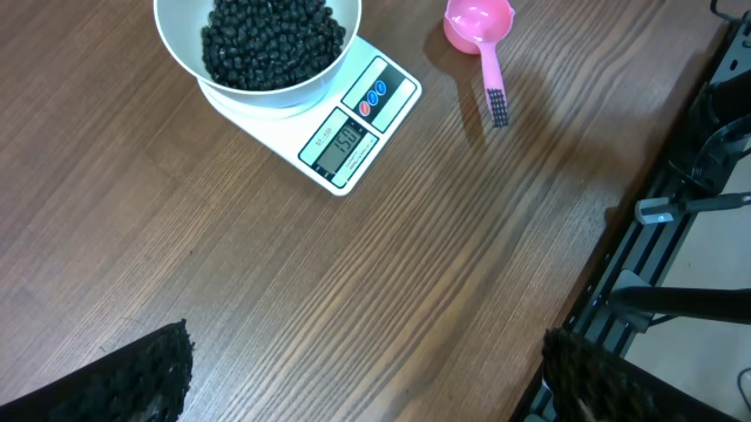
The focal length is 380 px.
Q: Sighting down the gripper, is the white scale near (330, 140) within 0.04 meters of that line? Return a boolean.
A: False
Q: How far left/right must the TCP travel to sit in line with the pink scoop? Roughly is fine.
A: Right by 0.11 meters.
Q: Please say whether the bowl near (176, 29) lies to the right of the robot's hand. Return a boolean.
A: False
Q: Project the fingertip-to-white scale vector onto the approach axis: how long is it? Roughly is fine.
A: 0.30 meters.
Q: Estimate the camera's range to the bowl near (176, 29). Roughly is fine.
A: 0.32 meters.
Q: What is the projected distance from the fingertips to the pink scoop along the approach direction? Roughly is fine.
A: 0.39 meters.
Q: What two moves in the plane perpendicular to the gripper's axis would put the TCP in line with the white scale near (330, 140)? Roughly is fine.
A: Left by 0.05 meters and down by 0.03 meters.
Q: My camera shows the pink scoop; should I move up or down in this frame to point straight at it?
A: Up.
